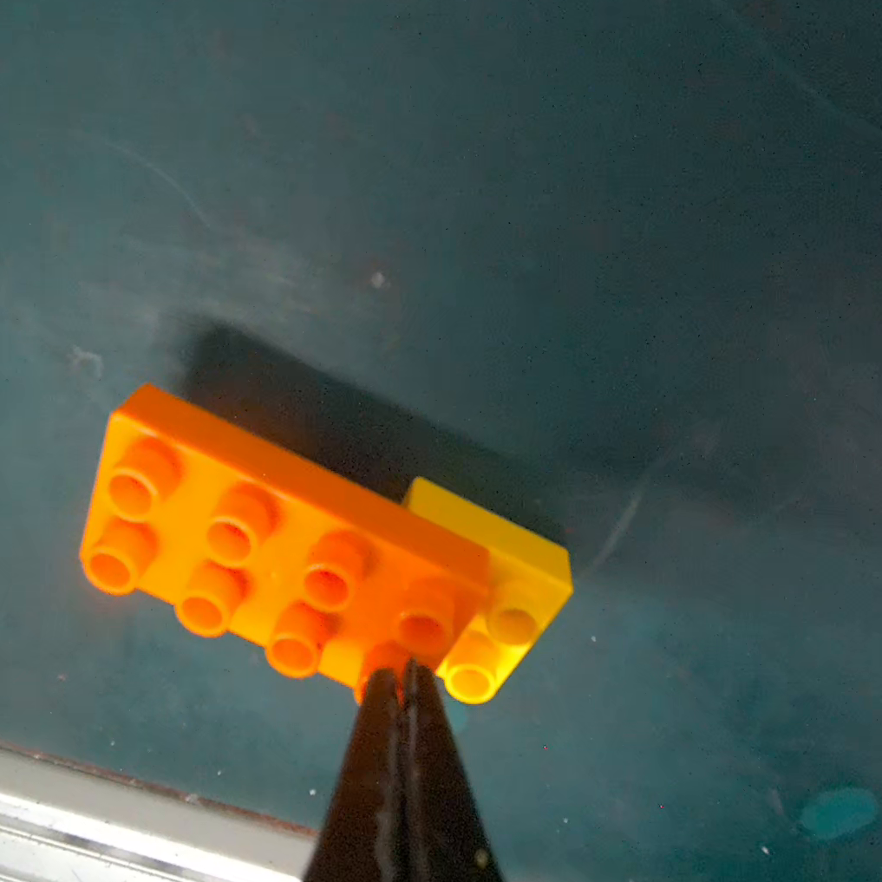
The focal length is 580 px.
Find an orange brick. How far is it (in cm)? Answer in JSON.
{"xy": [283, 558], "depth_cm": 9.3}
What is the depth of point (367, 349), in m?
0.099
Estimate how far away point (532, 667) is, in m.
0.122
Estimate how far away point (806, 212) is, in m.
0.082
